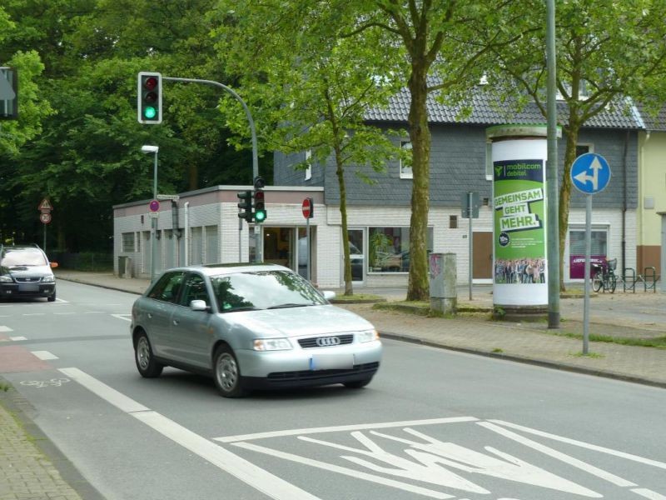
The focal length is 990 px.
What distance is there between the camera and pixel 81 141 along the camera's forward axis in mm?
50375

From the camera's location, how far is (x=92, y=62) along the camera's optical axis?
5575cm

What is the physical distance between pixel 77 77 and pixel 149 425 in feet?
159

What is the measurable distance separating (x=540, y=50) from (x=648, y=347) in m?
12.7

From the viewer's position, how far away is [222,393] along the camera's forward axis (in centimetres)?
1055

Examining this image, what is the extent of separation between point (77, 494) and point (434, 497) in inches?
87.4

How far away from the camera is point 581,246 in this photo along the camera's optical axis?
39281 millimetres

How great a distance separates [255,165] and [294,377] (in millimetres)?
17896

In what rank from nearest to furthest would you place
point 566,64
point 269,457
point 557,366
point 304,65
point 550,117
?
point 269,457 → point 557,366 → point 550,117 → point 304,65 → point 566,64

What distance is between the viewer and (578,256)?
38500mm

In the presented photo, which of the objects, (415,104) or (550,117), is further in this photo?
(415,104)

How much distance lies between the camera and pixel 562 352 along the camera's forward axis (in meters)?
14.6

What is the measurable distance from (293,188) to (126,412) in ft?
88.5

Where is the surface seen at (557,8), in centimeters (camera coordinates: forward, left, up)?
(2095, -476, 512)

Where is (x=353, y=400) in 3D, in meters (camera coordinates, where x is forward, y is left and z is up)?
(10.23, -0.21, -1.56)

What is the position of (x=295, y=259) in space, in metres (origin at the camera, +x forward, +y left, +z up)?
(37.16, 1.43, -0.36)

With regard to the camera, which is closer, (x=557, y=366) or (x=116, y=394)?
(x=116, y=394)

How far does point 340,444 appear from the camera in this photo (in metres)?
7.89

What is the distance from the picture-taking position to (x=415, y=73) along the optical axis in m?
23.6

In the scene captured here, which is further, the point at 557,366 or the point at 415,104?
the point at 415,104

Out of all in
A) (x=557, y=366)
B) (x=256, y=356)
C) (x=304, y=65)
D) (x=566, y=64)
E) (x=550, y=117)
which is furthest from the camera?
(x=566, y=64)

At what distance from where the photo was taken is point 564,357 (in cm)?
1401

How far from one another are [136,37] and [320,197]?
810 inches
